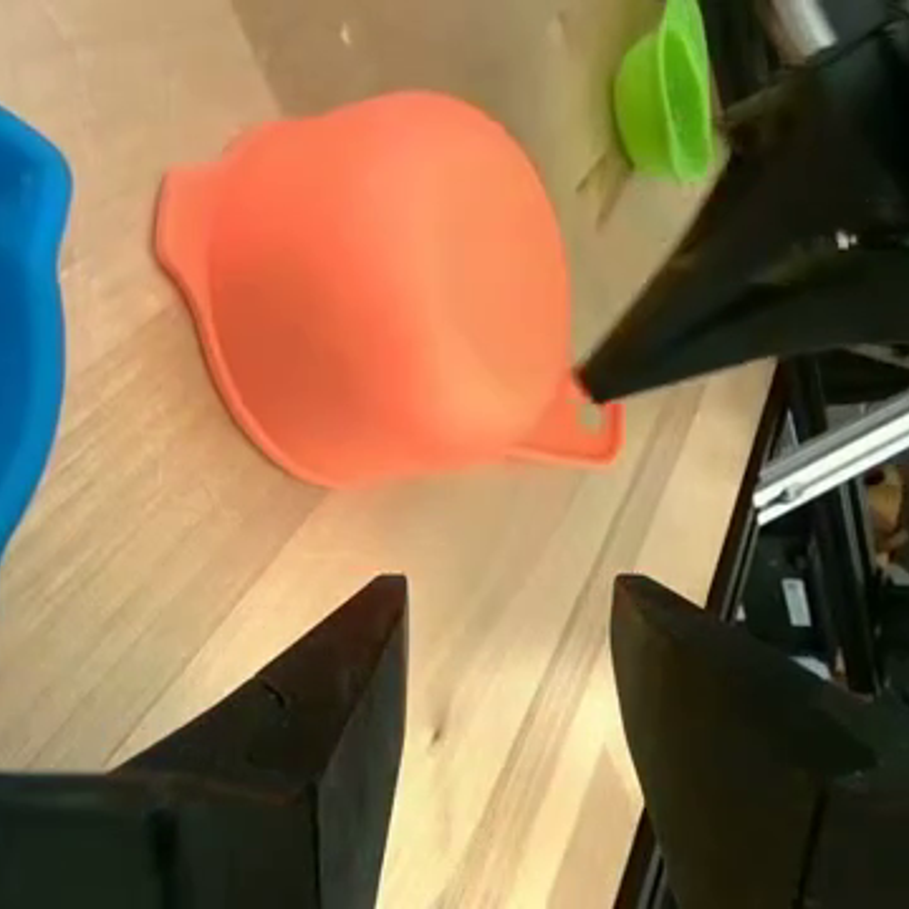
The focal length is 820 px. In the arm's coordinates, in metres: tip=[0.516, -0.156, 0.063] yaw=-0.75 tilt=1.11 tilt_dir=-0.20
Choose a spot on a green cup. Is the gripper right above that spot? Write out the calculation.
Green cup: pixel (665, 92)
Going straight down, the gripper lands at: (208, 600)
Offset right in the picture ~ 0.160 m
Offset up in the picture ~ 0.167 m
Picture right, in the arm's axes = (cos(yaw), sin(yaw)) = (cos(-0.75), sin(-0.75)) = (0.732, -0.682)
Picture up, in the arm's axes = (-sin(yaw), cos(yaw)) = (0.682, 0.732)
Move = offset right * picture right + offset up * picture up = 0.160 * (0.732, -0.682) + 0.167 * (0.682, 0.732) = (0.231, 0.013) m
New position = tip + move = (0.516, -0.156) + (0.231, 0.013) = (0.747, -0.143) m
Length of the move = sqrt(0.231**2 + 0.013**2) = 0.231 m
Lined up (within 0.02 m)? 0.231 >= 0.02, so no
